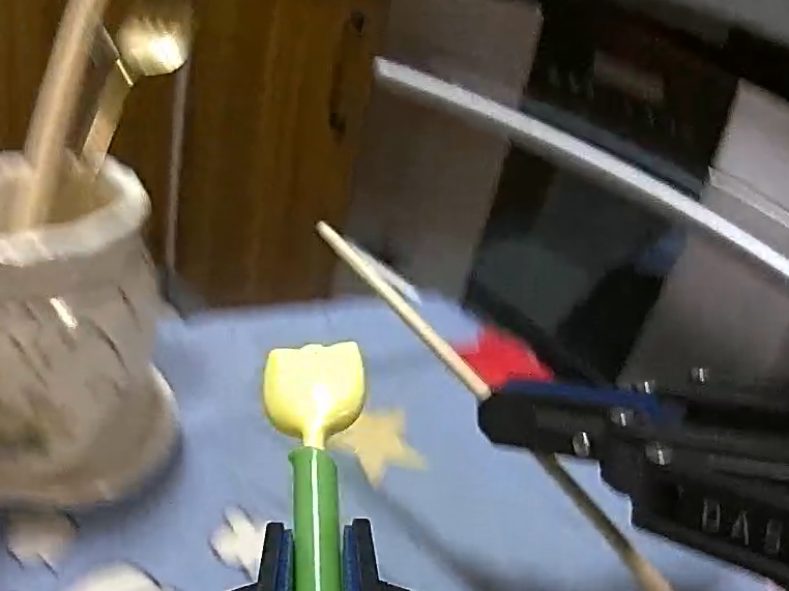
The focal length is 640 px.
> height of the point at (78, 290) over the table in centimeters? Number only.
10.0
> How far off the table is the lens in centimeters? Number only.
19.9
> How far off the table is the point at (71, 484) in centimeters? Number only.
2.1
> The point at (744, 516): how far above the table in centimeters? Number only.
13.0
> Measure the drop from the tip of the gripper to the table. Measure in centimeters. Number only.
9.3
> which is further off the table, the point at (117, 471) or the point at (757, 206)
point at (757, 206)
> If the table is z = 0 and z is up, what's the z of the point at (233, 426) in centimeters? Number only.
0.0
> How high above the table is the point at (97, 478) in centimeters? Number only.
2.1
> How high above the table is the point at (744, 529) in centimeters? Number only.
12.8
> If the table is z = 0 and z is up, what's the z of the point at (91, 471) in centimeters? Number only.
2.3
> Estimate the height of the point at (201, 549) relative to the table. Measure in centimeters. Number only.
0.0
